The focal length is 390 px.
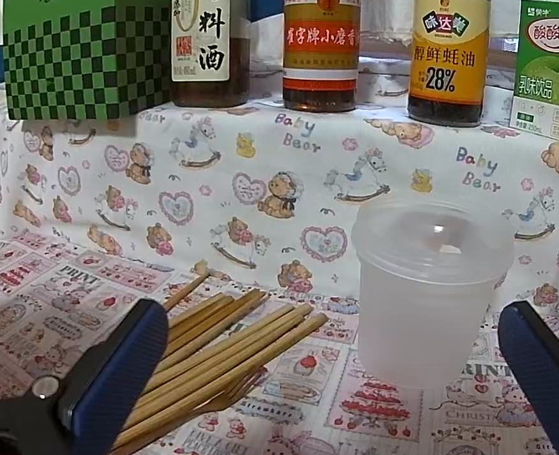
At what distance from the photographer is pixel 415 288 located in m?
0.182

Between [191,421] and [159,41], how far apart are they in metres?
0.302

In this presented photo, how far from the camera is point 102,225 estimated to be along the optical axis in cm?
36.9

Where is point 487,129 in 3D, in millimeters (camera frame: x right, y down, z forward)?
(150, -70, 249)

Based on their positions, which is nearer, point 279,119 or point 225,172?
point 279,119

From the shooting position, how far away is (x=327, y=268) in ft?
1.023

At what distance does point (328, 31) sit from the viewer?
0.855 ft

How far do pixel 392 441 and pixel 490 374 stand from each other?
89 mm

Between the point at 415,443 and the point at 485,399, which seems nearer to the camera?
the point at 415,443

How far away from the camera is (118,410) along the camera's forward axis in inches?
3.01

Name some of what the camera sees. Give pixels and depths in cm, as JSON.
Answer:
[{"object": "chopsticks", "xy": [221, 345], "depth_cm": 25.9}, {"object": "small wooden fork", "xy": [235, 390], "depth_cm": 22.7}, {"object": "translucent plastic cup", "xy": [430, 294], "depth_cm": 18.1}]

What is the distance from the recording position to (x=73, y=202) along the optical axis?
367 millimetres

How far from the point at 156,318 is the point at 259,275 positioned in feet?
0.779

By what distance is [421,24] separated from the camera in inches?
9.30

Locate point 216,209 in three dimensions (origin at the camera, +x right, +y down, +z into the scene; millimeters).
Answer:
(-53, -14, 321)

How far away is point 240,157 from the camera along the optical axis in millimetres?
291

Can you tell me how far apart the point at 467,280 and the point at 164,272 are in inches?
10.52

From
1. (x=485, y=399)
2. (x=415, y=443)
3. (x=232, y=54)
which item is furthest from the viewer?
(x=232, y=54)
